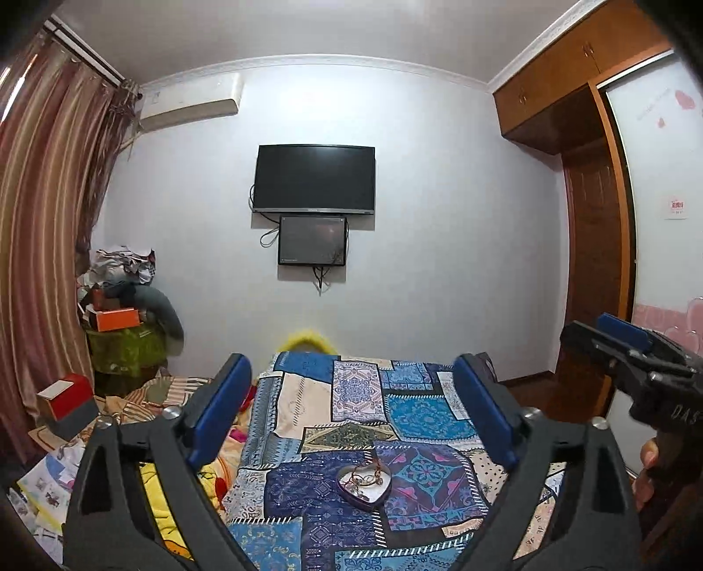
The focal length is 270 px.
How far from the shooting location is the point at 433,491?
1.244ft

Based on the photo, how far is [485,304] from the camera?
69.91 inches

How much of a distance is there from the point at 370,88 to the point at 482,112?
3.031ft

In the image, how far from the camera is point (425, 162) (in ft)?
5.44

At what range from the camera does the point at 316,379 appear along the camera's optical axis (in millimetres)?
885

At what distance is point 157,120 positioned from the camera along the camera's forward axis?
1.36m

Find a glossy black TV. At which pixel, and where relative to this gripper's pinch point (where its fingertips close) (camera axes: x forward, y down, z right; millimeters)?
[314,178], offset (1392, -660, -227)

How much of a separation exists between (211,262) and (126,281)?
1.924 ft

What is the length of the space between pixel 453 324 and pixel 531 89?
1.81 metres

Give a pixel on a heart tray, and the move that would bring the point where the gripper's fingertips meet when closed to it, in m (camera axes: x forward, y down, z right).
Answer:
[364,482], offset (0.259, 0.324, 0.020)

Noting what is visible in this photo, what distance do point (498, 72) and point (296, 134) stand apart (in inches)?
67.86

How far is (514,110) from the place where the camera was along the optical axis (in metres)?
1.46

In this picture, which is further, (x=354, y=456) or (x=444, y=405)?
(x=444, y=405)

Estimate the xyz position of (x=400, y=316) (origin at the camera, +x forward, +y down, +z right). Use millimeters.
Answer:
(1715, 214, 304)

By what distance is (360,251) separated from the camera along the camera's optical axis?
65.22 inches

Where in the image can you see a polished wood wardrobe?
[571, 66]

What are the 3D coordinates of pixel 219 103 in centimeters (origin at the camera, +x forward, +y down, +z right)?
(138.1, -122.7, -91.2)

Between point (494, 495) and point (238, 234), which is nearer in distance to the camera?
point (494, 495)

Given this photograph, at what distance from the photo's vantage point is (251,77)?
58.09 inches

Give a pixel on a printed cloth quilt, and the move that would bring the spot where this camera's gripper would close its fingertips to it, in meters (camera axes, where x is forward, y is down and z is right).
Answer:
(352, 422), offset (0.565, 0.360, -0.002)
